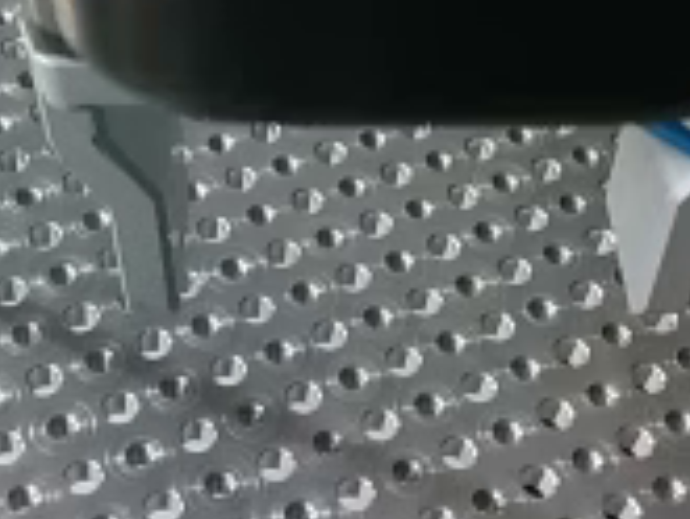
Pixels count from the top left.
Prompt: Estimate how far from the lens pixel (223,261) is.
Response: Looking through the camera, pixel (223,261) is about 33.8 cm away.

Prompt: What's the distance to pixel (583,223) from the camera position?
Response: Pixel (583,223) is at a depth of 36.2 cm.

Prompt: Where along the depth axis is pixel (671,387), counting from the camera?
Response: Pixel (671,387) sits 33.1 cm from the camera.

